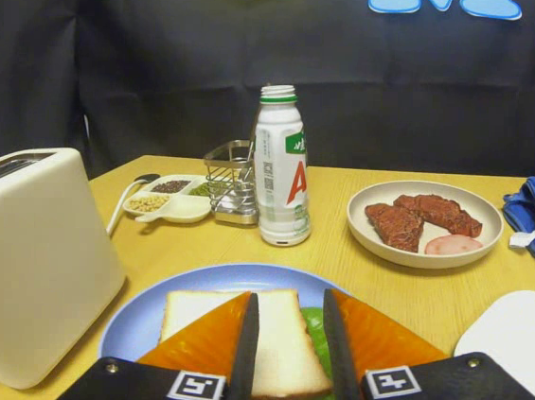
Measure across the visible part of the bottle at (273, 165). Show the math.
Physical span ≈ 5.9 cm
Opposite edges: (252, 166), (306, 164)
Span in the image = √((306 − 252)² + (166 − 164)²) = 54 px
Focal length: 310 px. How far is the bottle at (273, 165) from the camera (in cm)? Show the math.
Distance from the camera = focal length × physical span / span in the image = 310 × 5.9 / 54 = 33.9 cm
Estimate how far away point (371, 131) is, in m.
0.623
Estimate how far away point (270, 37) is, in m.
0.607
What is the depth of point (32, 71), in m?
0.629
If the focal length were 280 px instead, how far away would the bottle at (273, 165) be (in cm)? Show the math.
Distance from the camera = focal length × physical span / span in the image = 280 × 5.9 / 54 = 30.6 cm
